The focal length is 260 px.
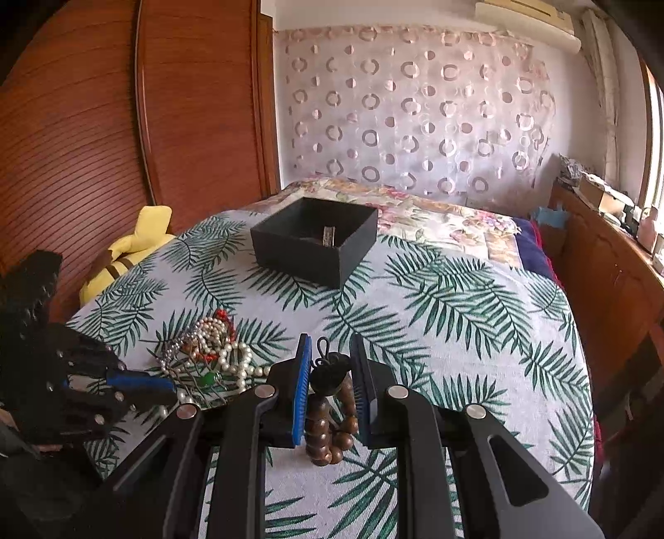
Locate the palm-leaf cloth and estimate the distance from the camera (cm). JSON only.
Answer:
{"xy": [457, 315], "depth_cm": 25.4}

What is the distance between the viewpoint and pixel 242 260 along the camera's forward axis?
35.8 cm

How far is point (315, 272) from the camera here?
0.975 feet

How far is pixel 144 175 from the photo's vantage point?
729mm

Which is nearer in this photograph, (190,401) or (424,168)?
(190,401)

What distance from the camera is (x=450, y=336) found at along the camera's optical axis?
9.14 inches

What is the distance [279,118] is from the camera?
6.666ft

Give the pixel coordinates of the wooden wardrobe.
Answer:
(104, 125)

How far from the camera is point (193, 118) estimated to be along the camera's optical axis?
816 millimetres

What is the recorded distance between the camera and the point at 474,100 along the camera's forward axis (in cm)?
134.2

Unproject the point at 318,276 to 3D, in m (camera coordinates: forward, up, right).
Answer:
(0.299, 0.003, -0.015)

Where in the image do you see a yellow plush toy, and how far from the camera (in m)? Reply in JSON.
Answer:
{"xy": [137, 245], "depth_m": 0.563}

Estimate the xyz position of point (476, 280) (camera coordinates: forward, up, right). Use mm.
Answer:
(301, -1, 192)

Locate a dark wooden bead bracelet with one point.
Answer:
(325, 416)

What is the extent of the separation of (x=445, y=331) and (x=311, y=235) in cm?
24.7

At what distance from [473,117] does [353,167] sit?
1.14m

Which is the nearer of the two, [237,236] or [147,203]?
[237,236]

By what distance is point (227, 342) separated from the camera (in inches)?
9.06

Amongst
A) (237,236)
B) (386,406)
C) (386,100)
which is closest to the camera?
(386,406)

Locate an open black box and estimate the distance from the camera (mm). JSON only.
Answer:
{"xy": [316, 245], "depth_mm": 273}

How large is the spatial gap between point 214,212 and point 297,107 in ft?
4.86

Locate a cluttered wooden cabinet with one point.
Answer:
(602, 257)

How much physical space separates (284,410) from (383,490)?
0.12 metres
